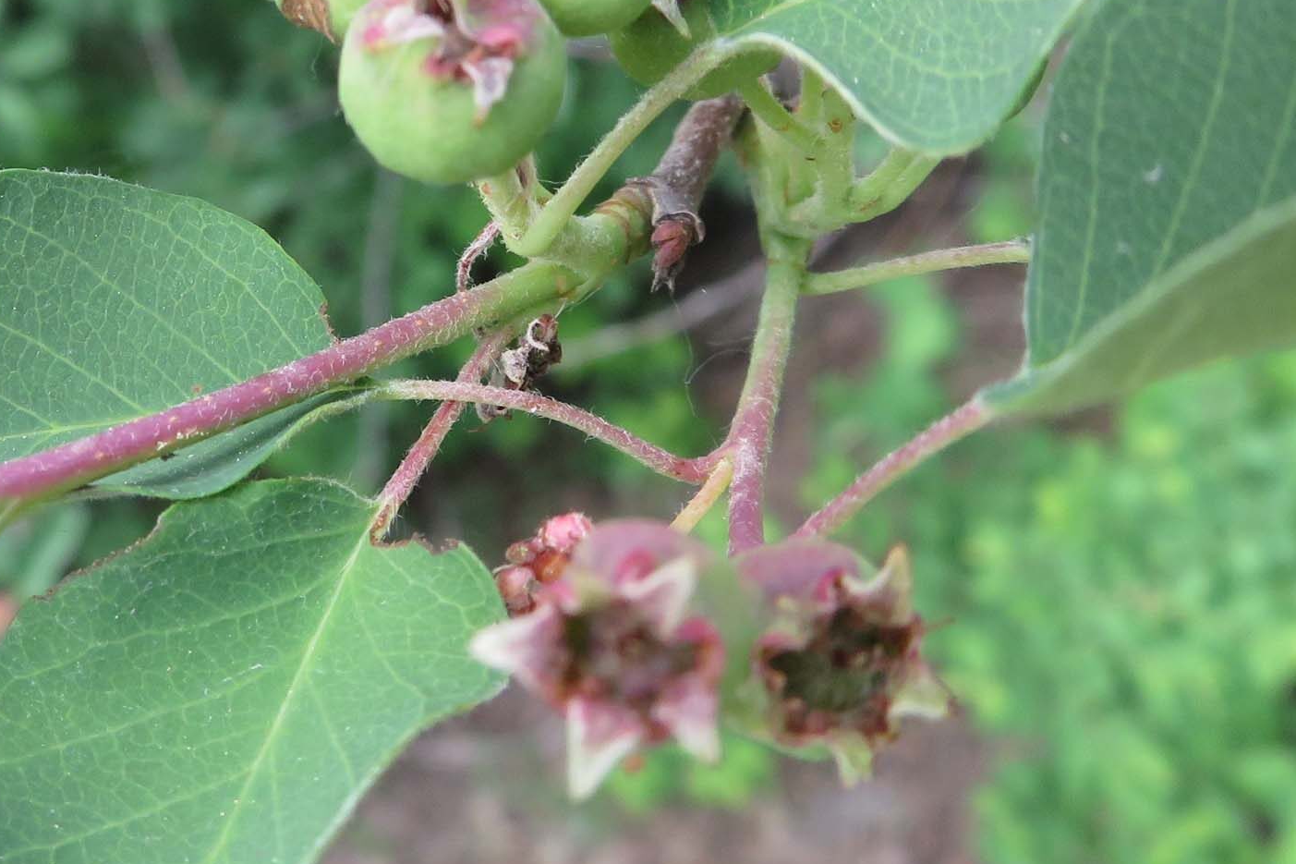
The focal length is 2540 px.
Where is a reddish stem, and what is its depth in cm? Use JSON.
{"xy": [563, 417], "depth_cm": 10.0}
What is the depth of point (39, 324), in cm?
10.6
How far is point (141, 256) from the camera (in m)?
0.108
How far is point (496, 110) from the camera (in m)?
0.091
